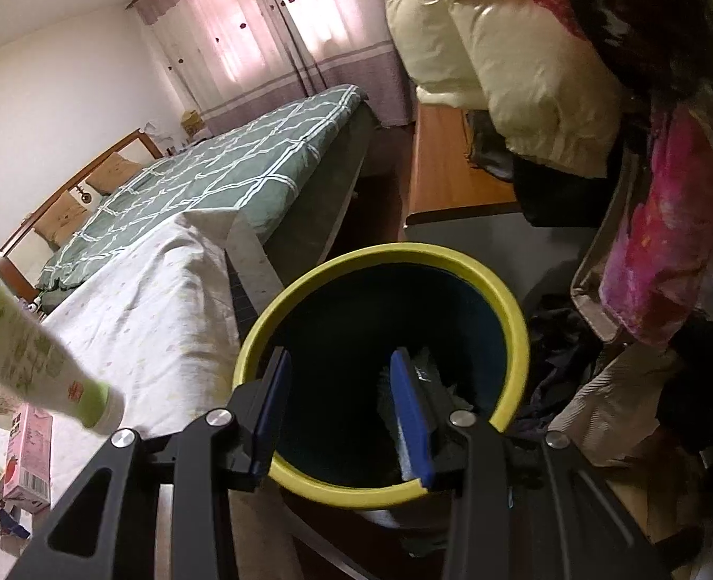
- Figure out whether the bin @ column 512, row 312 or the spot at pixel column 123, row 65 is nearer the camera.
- the bin @ column 512, row 312
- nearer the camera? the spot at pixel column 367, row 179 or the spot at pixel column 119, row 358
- the spot at pixel column 119, row 358
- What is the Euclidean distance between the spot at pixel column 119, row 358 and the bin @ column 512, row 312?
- about 13.7 inches
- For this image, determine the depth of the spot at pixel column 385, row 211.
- about 70.0 inches
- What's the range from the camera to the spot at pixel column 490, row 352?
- about 10.1 inches
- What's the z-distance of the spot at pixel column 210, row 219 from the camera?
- about 17.3 inches
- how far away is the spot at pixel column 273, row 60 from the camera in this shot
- about 92.1 inches
